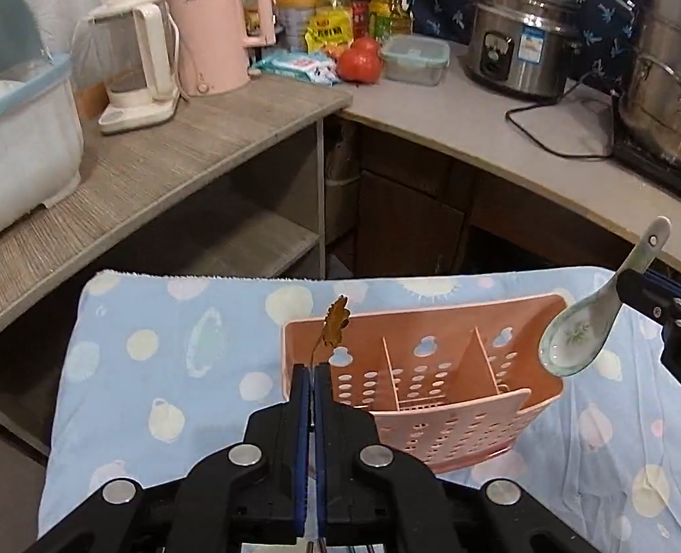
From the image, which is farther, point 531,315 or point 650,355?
point 650,355

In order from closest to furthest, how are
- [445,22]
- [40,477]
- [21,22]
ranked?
[21,22] < [40,477] < [445,22]

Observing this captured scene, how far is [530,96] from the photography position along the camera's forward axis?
0.764 meters

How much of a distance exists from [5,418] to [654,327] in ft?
2.883

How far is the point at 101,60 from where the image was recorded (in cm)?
61.7

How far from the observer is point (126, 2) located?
48.8cm

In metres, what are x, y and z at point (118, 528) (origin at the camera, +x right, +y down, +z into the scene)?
(-0.035, 0.041, 0.050)

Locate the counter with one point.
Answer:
(179, 369)

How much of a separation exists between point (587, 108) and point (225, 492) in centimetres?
106.4

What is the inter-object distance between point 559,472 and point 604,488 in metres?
0.052

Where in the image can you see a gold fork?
(335, 317)

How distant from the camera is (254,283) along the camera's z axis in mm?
424

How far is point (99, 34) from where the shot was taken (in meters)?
0.580

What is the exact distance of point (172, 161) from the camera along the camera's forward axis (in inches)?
20.70

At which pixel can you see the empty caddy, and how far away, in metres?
(433, 369), 0.296 metres

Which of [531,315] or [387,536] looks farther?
[531,315]

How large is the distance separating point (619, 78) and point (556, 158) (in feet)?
1.858

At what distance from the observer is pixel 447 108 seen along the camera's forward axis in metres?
0.719

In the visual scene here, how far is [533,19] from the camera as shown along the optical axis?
0.634m

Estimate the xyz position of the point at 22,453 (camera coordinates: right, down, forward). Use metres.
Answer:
(-0.520, 0.300, 0.476)
